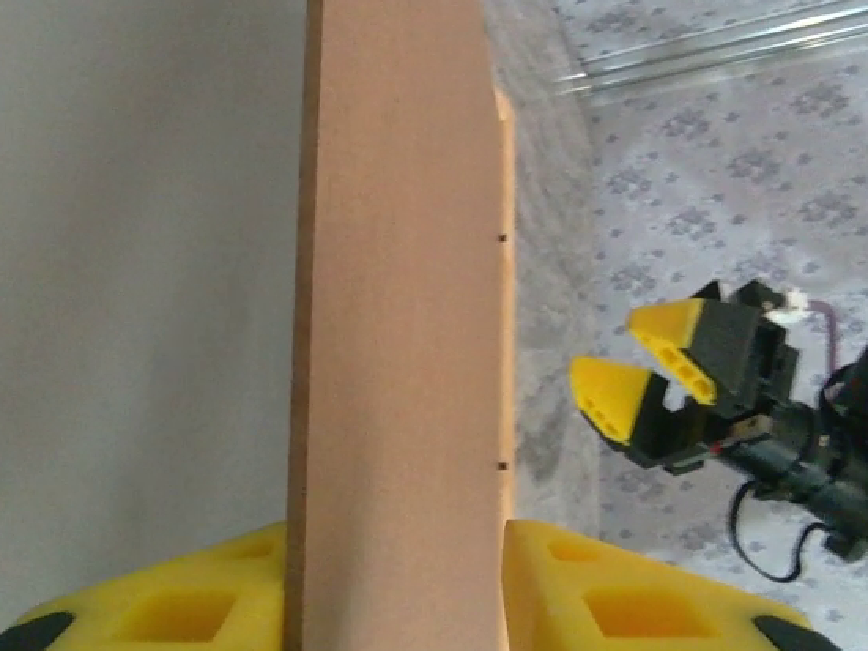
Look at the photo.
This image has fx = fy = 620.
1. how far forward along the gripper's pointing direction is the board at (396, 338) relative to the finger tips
1.8 inches.
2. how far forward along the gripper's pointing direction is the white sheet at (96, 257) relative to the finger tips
2.9 inches.
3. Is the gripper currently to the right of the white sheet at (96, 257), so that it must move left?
Yep.
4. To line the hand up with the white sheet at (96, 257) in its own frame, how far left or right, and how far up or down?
Left by 3.1 inches, up by 0.8 inches.
